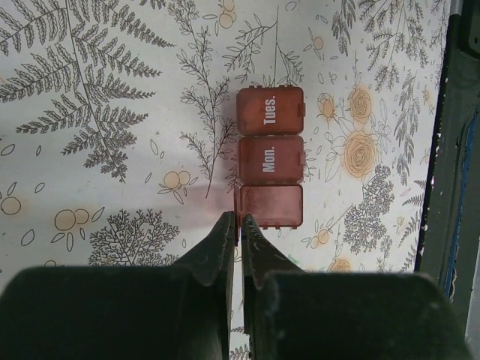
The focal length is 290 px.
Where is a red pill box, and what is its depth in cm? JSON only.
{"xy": [267, 110], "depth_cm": 17.0}
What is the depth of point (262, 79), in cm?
20.0
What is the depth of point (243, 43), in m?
0.190
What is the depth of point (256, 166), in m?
0.172
